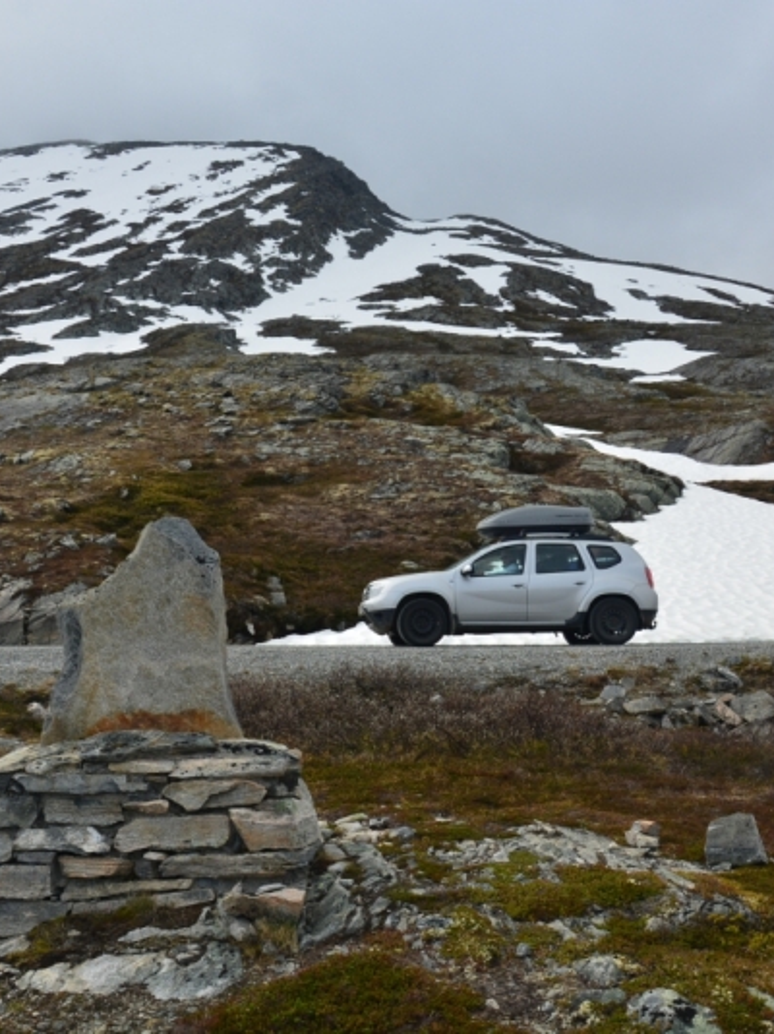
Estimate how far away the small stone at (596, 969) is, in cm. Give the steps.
Endpoints: (574, 971), (623, 971)
Physical span ≈ 28.1 cm
Span in pixels = 623 - 574 = 49 px
Focal length ≈ 860 px
Distance from the camera = focal length · physical span / span in pixels = 860 · 28.1 / 49 = 493.2 cm
